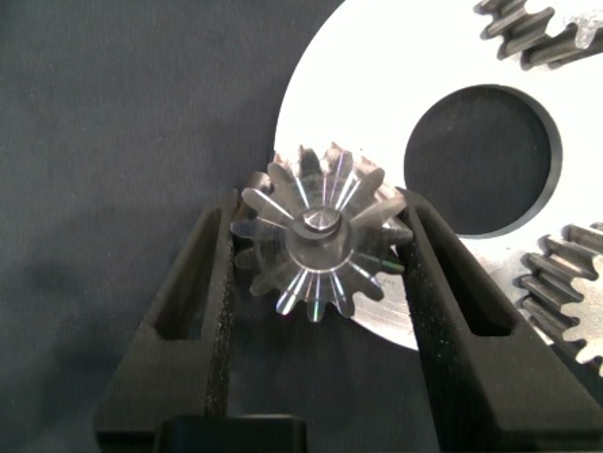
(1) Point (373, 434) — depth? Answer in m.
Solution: The depth is 0.178 m.
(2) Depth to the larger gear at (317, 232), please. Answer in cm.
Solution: Its depth is about 10.0 cm.
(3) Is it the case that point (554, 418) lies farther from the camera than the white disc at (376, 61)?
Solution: No.
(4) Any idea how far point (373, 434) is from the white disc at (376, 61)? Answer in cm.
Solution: Just about 14.0 cm.
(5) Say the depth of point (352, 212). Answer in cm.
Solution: Estimated at 9.9 cm.
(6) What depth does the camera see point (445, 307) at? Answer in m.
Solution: Estimated at 0.085 m.
